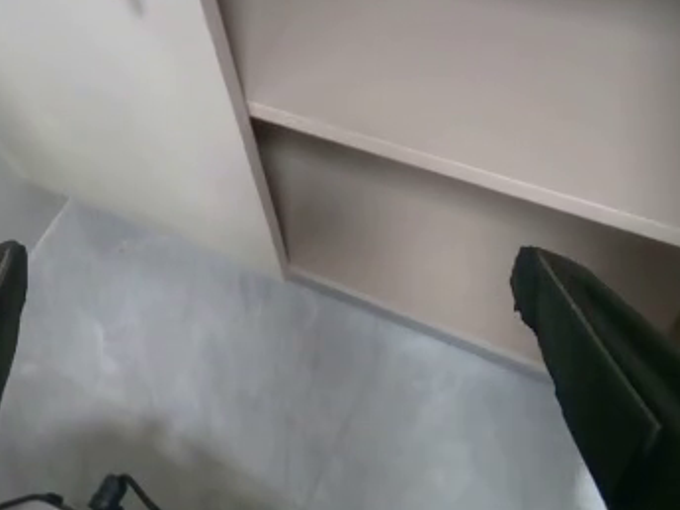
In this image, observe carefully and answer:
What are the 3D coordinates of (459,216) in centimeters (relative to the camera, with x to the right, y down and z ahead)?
(13.8, -4.5, 81.0)

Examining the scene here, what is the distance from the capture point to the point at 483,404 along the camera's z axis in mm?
836

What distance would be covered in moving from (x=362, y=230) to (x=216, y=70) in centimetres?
36.8

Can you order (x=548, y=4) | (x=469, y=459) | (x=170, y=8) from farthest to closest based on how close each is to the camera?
(x=469, y=459) → (x=548, y=4) → (x=170, y=8)

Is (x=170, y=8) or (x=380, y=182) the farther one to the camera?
(x=380, y=182)

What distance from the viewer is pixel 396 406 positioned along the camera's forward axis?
0.842 meters

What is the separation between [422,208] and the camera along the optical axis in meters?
0.818

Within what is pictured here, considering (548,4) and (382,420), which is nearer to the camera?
(548,4)

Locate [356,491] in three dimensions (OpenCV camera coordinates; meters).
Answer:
(0.019, 0.291, 0.800)

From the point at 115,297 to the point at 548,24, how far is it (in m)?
0.666

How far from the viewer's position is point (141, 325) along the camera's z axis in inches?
35.96

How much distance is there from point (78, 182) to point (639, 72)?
0.651 m

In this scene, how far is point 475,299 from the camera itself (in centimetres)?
76.7

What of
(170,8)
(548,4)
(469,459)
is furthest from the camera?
(469,459)

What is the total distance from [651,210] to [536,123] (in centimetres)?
10.5

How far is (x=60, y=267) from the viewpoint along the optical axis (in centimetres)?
96.1

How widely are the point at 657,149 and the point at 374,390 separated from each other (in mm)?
460

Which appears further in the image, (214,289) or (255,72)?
(214,289)

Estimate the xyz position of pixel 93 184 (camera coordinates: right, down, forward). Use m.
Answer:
(-0.321, -0.093, 0.813)

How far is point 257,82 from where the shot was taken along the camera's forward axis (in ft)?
1.876

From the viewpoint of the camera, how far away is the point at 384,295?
77.8cm

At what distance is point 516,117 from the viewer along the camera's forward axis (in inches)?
21.18

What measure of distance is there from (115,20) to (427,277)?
1.501ft
